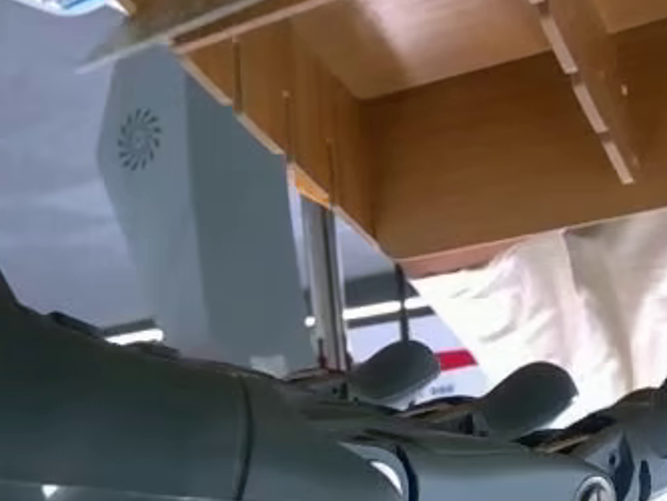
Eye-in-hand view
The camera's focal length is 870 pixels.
Input: Is the distance from the camera to the spot at pixel (209, 249) smaller than the distance from the camera to the spot at pixel (495, 163)? Write 1 for yes and 0 for no.
Output: 0
Input: What's farther from the viewpoint: the spot at pixel (275, 333) or the spot at pixel (445, 97)?
Output: the spot at pixel (275, 333)
Input: Compute the depth of the spot at pixel (615, 295) in camera coordinates. I need it in mm.
Output: approx. 766 millimetres
Input: What's the spatial distance between the spot at pixel (445, 97) and the spot at pixel (651, 335) in mm?
Output: approx. 541 millimetres
Input: Judging from the image, how far is the spot at pixel (209, 249) from the spot at pixel (275, 333) in mm?
Output: approx. 157 millimetres
